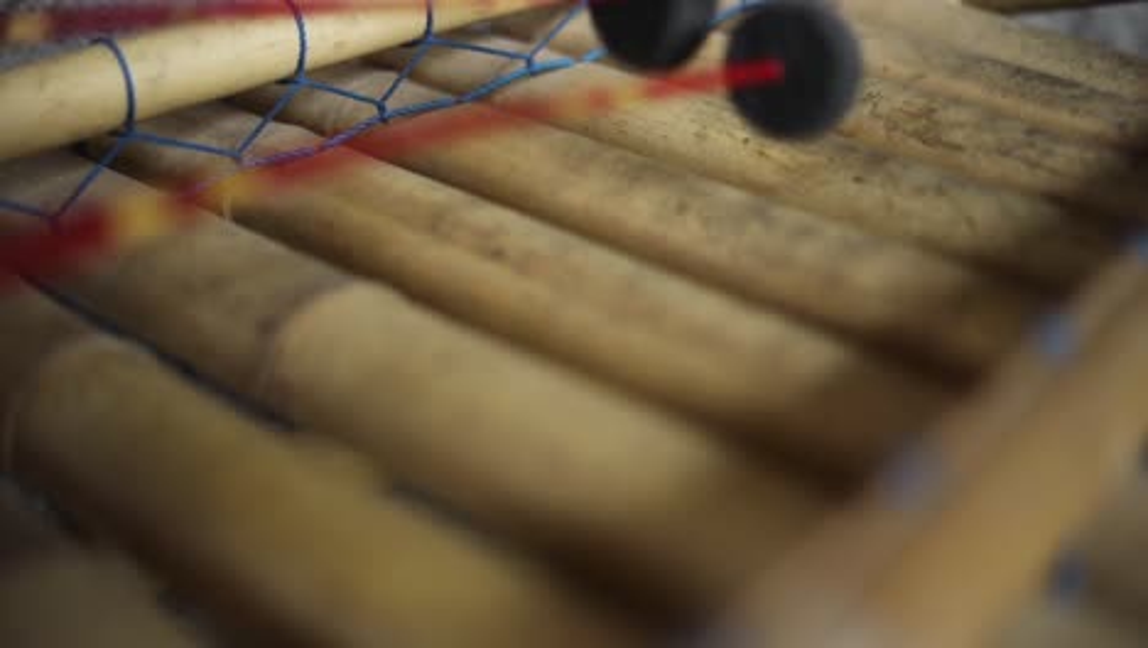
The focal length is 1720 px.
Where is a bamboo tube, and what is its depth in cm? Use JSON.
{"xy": [577, 298], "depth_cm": 51.1}
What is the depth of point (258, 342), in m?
0.496
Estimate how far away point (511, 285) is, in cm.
52.2
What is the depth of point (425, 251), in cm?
54.2
